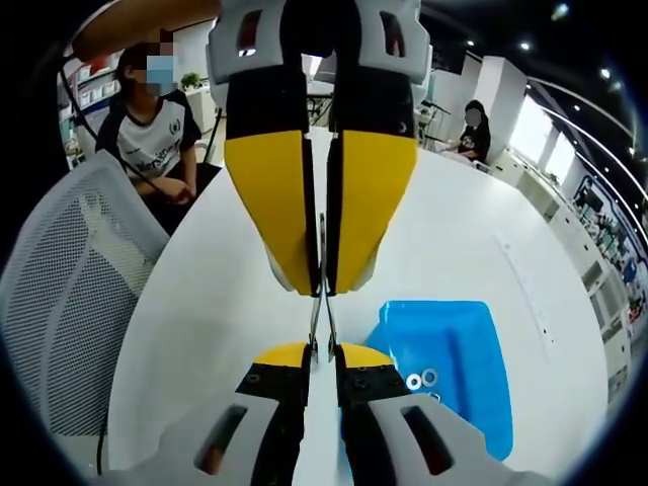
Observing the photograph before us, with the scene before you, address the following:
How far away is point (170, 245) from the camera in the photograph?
0.223m

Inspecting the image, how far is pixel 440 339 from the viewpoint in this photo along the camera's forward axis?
0.189m

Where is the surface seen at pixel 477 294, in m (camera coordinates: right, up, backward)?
(0.212, -0.067, -0.242)

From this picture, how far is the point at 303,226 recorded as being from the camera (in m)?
0.055

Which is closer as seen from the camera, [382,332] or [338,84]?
[338,84]

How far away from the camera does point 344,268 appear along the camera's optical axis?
6.0 centimetres

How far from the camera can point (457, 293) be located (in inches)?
9.43

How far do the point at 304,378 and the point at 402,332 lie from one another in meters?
0.143

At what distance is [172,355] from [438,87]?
4.670 m

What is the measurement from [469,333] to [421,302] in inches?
3.35

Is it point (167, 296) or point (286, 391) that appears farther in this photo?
point (167, 296)

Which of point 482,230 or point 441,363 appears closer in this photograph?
point 441,363

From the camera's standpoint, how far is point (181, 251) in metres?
0.220

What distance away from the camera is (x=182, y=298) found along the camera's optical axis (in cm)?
18.1

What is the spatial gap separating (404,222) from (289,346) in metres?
0.283

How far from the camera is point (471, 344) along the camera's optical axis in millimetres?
167

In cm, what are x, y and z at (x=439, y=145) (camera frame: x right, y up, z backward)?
(121.5, 109.2, -188.3)
